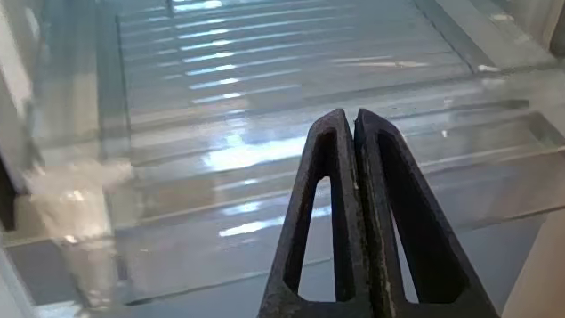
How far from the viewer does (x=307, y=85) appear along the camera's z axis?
21.87 inches

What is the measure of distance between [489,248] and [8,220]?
1.784ft

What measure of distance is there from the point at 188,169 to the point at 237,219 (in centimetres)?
5.8

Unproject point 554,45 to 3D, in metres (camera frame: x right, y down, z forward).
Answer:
(0.260, -0.108, 0.534)

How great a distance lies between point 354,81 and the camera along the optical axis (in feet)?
1.841

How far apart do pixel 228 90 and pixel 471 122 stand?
0.255 metres

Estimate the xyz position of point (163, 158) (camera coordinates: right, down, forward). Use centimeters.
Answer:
(-6.4, -0.1, 31.1)

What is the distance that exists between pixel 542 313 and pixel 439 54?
728 millimetres

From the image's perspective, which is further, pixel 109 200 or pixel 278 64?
pixel 278 64

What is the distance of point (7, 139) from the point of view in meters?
0.507

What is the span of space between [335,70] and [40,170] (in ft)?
1.114

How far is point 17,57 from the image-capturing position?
463 mm

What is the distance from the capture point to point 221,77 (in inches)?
21.41

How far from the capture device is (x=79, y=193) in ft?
1.023

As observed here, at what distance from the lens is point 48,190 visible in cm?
30.3

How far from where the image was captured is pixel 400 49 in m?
0.588

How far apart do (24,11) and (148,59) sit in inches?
4.51

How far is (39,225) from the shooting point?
1.679ft

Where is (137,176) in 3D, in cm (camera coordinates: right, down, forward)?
(-7.9, 0.9, 31.5)
